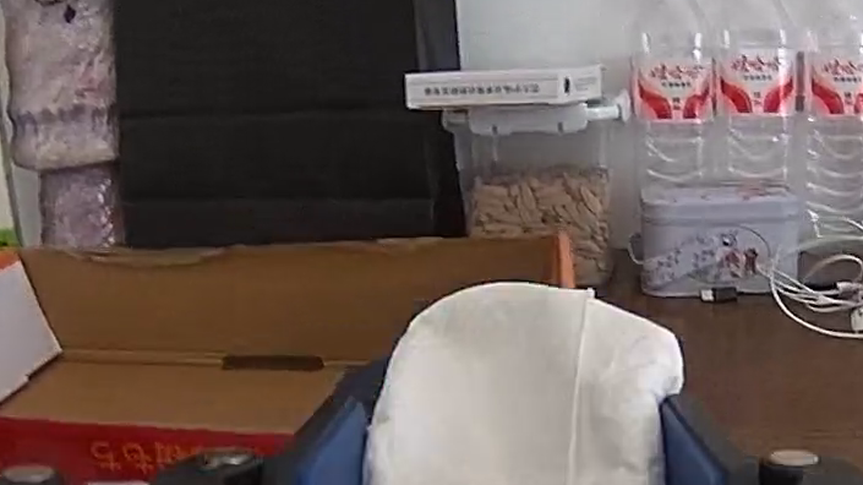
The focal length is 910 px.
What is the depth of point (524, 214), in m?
0.613
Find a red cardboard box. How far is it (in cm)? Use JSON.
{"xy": [91, 365], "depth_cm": 49.4}
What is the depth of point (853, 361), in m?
0.457
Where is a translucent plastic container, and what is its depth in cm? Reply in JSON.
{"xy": [533, 165], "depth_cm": 61.8}
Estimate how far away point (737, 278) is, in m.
0.581
